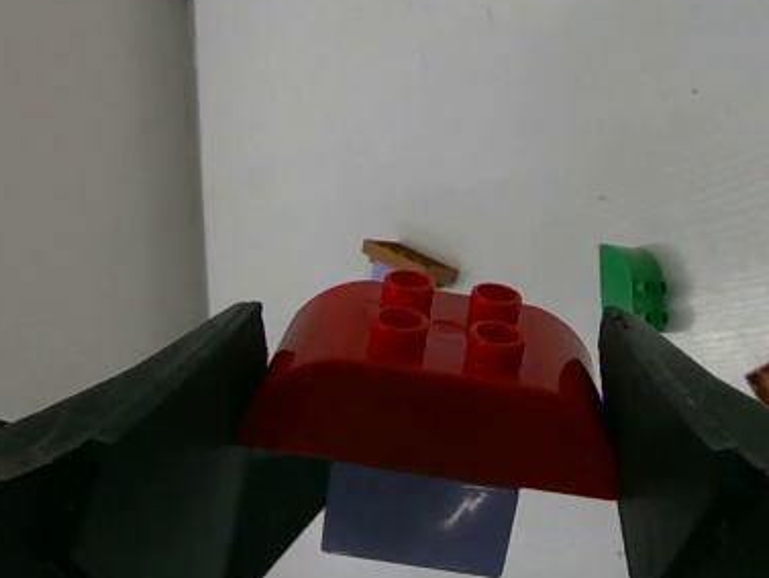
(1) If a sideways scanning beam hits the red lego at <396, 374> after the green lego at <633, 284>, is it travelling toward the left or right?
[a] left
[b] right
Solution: a
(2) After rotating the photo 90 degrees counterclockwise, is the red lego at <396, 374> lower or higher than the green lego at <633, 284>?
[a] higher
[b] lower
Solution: b
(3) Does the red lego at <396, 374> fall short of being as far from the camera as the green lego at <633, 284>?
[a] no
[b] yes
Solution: b
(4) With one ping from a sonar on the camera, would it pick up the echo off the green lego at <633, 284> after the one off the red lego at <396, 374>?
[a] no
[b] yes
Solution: b
